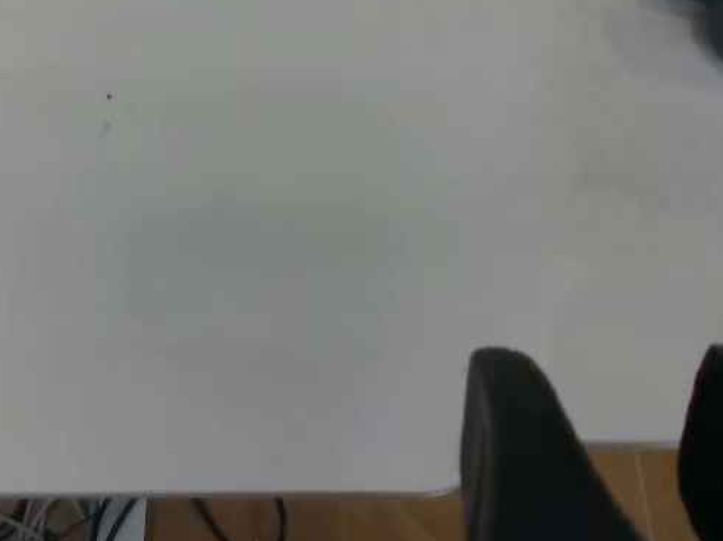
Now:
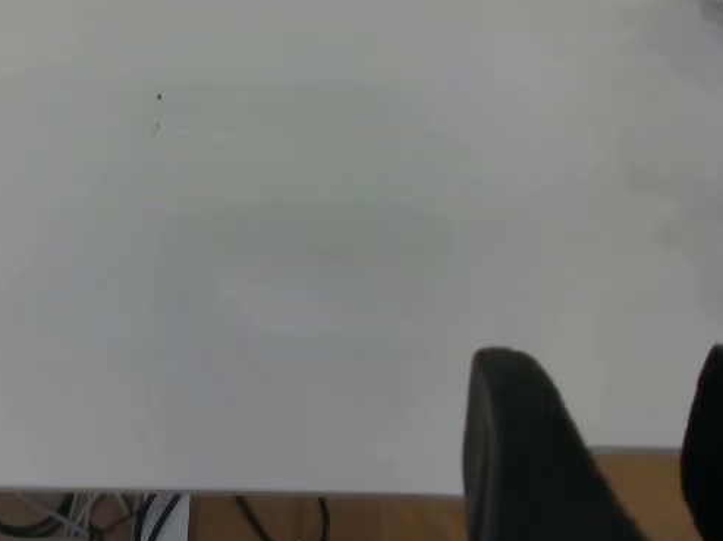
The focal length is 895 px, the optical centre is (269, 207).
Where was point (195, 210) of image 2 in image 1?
[147, 211]
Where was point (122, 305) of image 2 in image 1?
[72, 308]
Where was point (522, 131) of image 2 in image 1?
[471, 131]
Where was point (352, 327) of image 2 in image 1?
[304, 327]
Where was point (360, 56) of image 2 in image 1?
[311, 57]
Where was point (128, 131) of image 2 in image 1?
[78, 131]
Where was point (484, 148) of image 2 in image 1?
[434, 149]
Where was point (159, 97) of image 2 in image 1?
[108, 96]
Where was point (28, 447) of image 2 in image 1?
out of view
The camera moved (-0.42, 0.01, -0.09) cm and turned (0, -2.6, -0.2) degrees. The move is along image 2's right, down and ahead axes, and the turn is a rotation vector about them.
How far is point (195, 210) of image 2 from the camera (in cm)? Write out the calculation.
Match in image 1: (147, 211)
Lens distortion: small
With the camera's turn undone = (147, 211) rotated by (0, 2.6, 0.2) degrees = (188, 211)
Shift in x = 188 - 195 = -7 px, too small to triangulate
Depth by eye ≈ 53.6 cm
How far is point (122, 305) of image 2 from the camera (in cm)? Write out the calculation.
Match in image 1: (72, 308)
Lens distortion: small
With the camera's turn undone = (72, 308) rotated by (0, 2.6, 0.2) degrees = (114, 306)
Shift in x = 114 - 122 = -8 px, too small to triangulate
Depth by eye ≈ 51.3 cm
